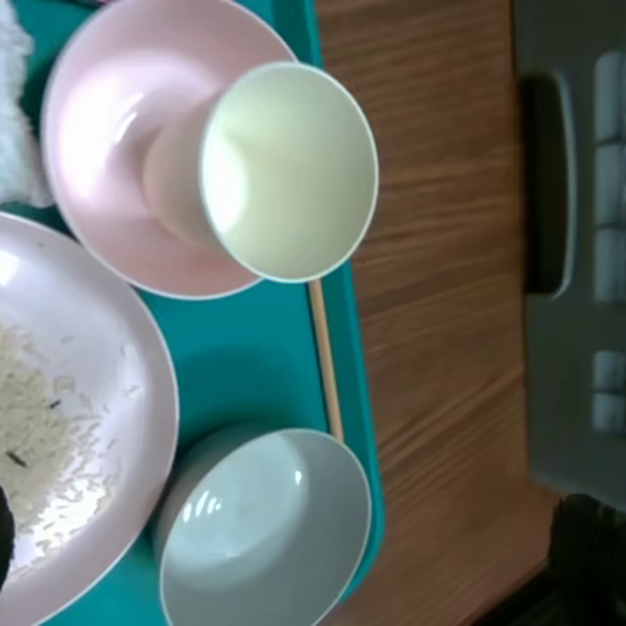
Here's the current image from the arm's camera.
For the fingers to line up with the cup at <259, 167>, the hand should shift 1.1 cm left.
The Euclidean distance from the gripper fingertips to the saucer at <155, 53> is 21.2 cm.
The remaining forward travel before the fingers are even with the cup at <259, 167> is 20.6 cm.
